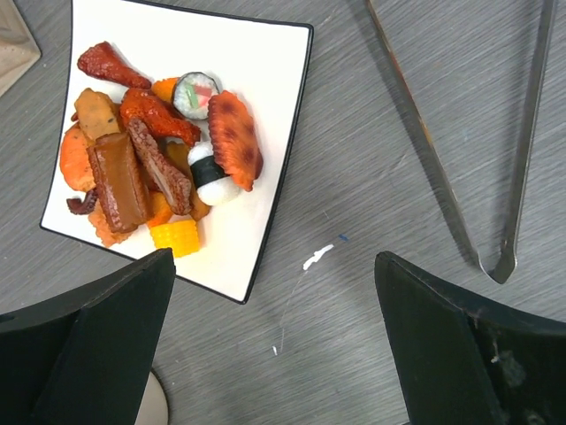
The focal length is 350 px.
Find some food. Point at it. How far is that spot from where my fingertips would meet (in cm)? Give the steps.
Where the fingertips would meet: at (273, 258), depth ≈ 14.9 cm
Food: at (239, 157), depth ≈ 24.6 cm
Forward = object depth − fingertip depth = 24.6 − 14.9 = 9.7 cm
Right of the fingertips ≈ -2.5 cm
Down from the fingertips ≈ -6.0 cm
Straight-line distance = √(forward² + right² + down²) = √(9.7² + (-2.5)² + (-6.0)²) = 11.7 cm
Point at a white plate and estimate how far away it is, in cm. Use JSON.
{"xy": [258, 57], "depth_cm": 26.1}
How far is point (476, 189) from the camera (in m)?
0.246
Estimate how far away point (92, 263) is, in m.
0.340
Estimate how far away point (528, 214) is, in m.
0.239
